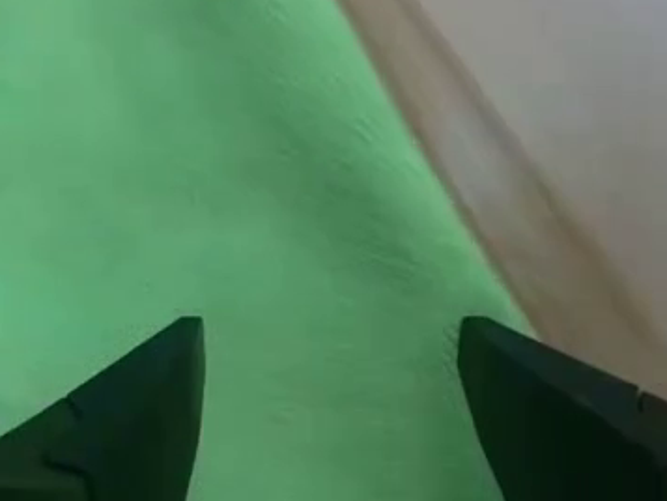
<question>How far does pixel x=516, y=120 lie from the point of view of this shot?</question>
<answer>Estimated at 12.2 cm.</answer>
<question>For the log: distance between pixel x=520, y=208 and pixel x=51, y=133?</question>
<answer>roughly 12.0 cm</answer>
<question>How far away from the viewer does pixel x=27, y=227 sit?</question>
<answer>Pixel x=27, y=227 sits about 16.3 cm away.</answer>
<question>For pixel x=51, y=133 and pixel x=213, y=15, how much farther from the camera is the first?</question>
<answer>2.1 cm more distance.</answer>
<question>Give the 3D distance separating pixel x=27, y=227 and pixel x=64, y=436.</question>
<answer>Around 12.1 cm.</answer>
<question>How far off is pixel x=447, y=42 from whoever took this picture?</question>
<answer>I'd estimate 12.5 cm.</answer>
<question>Tell me how far it is between pixel x=213, y=15 and pixel x=447, y=42.</question>
<answer>The distance is about 5.3 cm.</answer>
